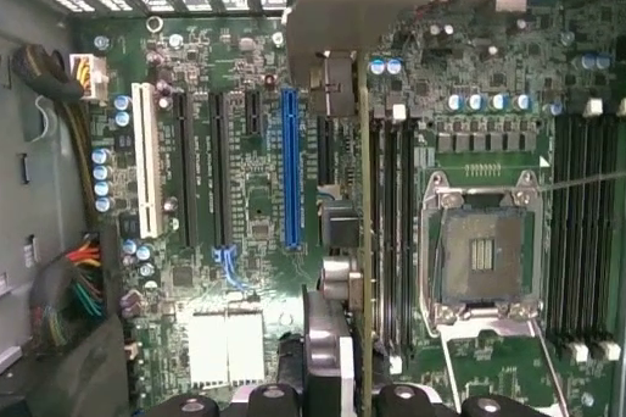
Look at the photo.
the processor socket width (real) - 8 centimeters
